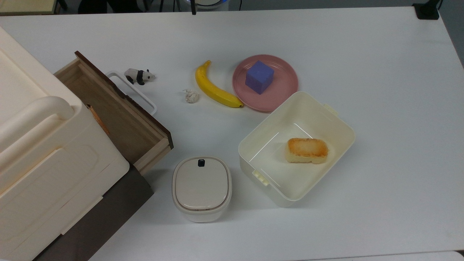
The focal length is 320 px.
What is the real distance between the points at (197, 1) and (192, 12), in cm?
2.4
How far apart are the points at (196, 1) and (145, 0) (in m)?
0.098
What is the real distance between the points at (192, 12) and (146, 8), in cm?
9.0
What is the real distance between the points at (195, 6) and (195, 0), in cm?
1.5
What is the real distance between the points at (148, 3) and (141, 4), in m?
0.016
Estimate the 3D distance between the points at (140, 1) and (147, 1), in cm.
1.3
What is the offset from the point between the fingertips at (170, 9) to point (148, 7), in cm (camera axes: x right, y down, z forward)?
-4.3, -0.5, -0.2
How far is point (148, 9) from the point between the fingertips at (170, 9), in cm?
4.4
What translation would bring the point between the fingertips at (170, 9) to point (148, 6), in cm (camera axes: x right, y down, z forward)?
-4.3, -0.4, -0.6
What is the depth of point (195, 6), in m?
0.607
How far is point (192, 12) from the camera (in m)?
0.616
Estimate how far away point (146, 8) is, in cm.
62.0
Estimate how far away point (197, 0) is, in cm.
59.5
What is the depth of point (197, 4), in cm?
60.4
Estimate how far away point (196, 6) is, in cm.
60.8
